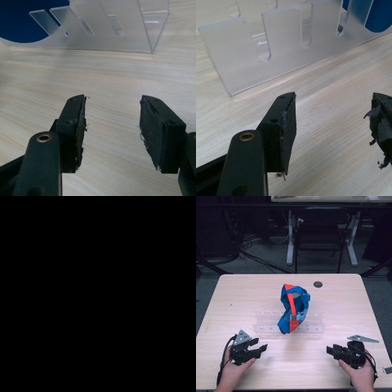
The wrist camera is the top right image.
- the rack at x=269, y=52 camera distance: 14.4 centimeters
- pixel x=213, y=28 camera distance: 10.8 centimeters
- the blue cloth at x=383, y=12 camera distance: 15.4 centimeters
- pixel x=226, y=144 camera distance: 13.9 centimeters
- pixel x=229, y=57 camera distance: 12.8 centimeters
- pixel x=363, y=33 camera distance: 18.9 centimeters
